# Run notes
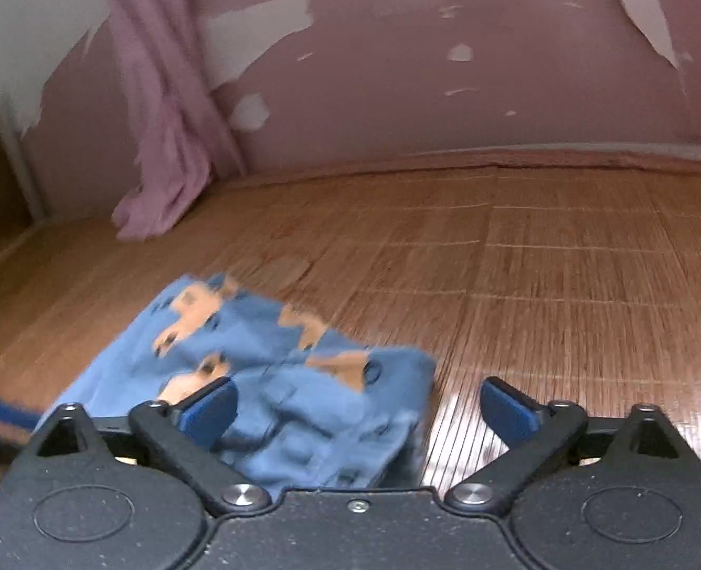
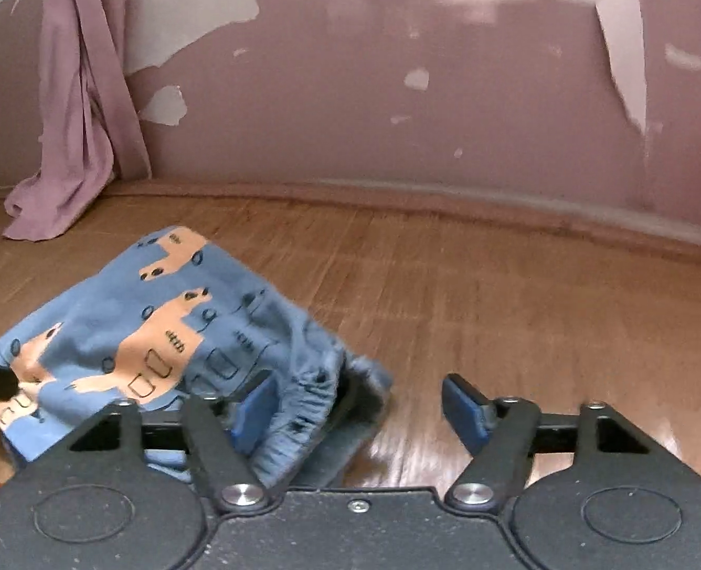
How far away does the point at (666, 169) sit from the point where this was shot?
36.5 cm
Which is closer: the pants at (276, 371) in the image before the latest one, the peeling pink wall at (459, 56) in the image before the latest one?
The pants
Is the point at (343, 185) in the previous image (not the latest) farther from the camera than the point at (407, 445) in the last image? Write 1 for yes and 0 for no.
1
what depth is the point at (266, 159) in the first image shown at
63.1 cm
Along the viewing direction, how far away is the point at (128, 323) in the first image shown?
34.2 cm
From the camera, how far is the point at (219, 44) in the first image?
54.2 cm
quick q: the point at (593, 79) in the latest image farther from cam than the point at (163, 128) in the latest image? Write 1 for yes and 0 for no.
0
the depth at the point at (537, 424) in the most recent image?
8.0 cm
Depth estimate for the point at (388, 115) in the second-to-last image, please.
51.1 cm
